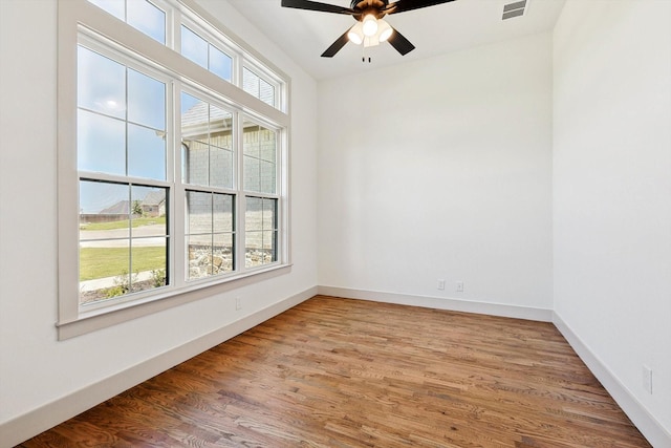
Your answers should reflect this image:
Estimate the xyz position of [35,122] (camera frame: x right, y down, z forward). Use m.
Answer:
(-1.72, -0.58, 1.71)

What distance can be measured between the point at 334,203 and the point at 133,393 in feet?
11.1

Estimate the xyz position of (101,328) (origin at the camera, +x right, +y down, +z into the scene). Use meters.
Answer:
(-1.58, 0.71, 2.02)

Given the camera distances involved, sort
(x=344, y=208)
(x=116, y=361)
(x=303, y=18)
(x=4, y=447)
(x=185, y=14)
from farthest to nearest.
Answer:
1. (x=344, y=208)
2. (x=303, y=18)
3. (x=185, y=14)
4. (x=116, y=361)
5. (x=4, y=447)

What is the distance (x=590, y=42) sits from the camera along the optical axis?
2484 mm

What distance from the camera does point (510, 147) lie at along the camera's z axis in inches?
148

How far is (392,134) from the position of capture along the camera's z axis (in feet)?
14.4

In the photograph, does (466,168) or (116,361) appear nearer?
(116,361)

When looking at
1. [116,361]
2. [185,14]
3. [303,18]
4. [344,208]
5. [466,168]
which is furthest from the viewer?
[344,208]

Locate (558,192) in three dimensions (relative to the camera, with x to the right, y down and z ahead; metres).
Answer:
(2.50, -0.35, 3.35)

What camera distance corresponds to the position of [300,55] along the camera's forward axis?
406 centimetres

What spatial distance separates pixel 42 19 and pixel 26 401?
217 cm

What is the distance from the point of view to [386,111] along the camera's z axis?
442 cm

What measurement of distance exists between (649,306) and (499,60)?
3313mm

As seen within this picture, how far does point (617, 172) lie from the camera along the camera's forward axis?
6.72 ft

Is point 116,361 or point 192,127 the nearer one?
point 116,361

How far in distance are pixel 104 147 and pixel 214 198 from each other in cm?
105

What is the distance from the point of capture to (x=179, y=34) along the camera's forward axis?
102 inches

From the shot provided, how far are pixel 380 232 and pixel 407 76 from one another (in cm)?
228

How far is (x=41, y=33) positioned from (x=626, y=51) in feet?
11.8

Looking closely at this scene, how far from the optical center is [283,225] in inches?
162

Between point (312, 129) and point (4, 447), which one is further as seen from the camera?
point (312, 129)

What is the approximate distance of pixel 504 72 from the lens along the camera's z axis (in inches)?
148
